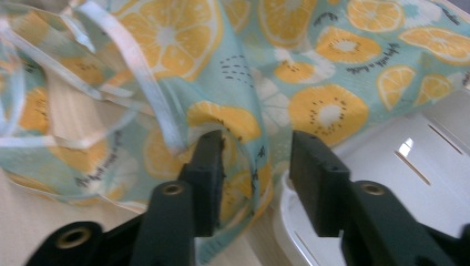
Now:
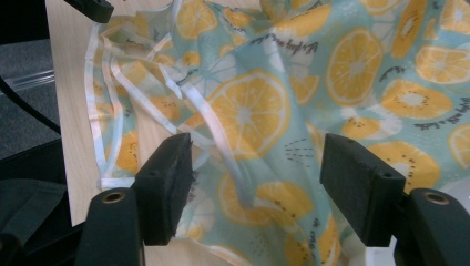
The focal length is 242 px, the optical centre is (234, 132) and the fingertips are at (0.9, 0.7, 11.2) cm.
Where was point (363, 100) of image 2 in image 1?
[297, 43]
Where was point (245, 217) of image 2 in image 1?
[168, 171]
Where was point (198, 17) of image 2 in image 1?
out of view
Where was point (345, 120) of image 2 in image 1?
[278, 61]
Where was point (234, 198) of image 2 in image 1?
[158, 154]
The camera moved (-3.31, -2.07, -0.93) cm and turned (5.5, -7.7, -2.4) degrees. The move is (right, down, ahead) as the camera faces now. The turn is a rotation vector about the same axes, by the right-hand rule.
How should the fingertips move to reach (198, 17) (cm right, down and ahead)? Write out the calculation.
In image 1: out of view, so can't triangulate
Depth by eye ≈ 25.4 cm
Right of the camera = (x - centre x) * depth / focal length = (198 - 234) * 25.4 / 242 = -3.8 cm
Down from the camera = (y - centre y) * depth / focal length = (17 - 132) * 25.4 / 242 = -12.1 cm
Offset = (right, down, depth) - fingertips = (-3.8, -12.1, 25.4) - (0.9, 0.7, 11.2) = (-4.7, -12.8, 14.2) cm
Between the fingers? no
